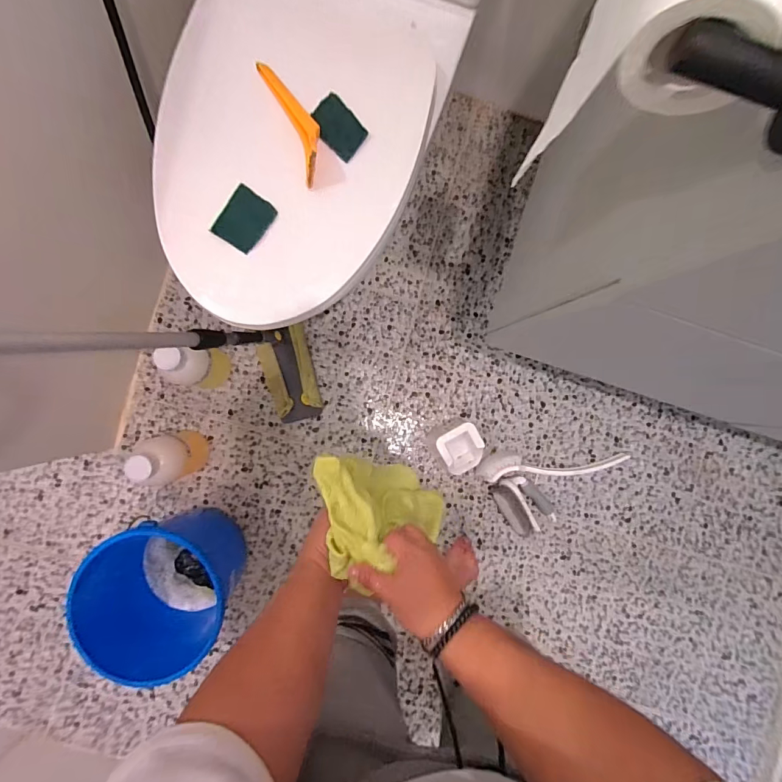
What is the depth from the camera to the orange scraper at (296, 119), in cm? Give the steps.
Edges: (259, 62), (312, 187)
True size across the line of sight: about 17.3 cm
Size in pixels = sqrt((312 - 259)^2 + (187 - 62)^2) = 136 px
Focal length: about 410 px
Distance from the camera = focal length * true size / size in pixels = 410 * 17.3 / 136 = 52.2 cm
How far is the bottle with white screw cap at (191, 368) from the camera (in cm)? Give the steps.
Edges: (153, 365), (232, 367)
True size across the line of sight: about 16.1 cm
Size in pixels = sqrt((232 - 153)^2 + (367 - 365)^2) = 79 px
Distance from the camera = focal length * true size / size in pixels = 410 * 16.1 / 79 = 83.6 cm
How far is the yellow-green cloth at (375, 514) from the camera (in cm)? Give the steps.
Edges: (324, 504), (444, 504)
True size across the line of sight: about 15.0 cm
Size in pixels = 444 - 324 = 120 px
Distance from the camera = focal length * true size / size in pixels = 410 * 15.0 / 120 = 51.2 cm
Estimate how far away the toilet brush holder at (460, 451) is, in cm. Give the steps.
Edges: (451, 427), (473, 469)
True size across the line of sight: about 10.7 cm
Size in pixels = sqrt((473 - 451)^2 + (469 - 427)^2) = 47 px
Distance from the camera = focal length * true size / size in pixels = 410 * 10.7 / 47 = 93.3 cm
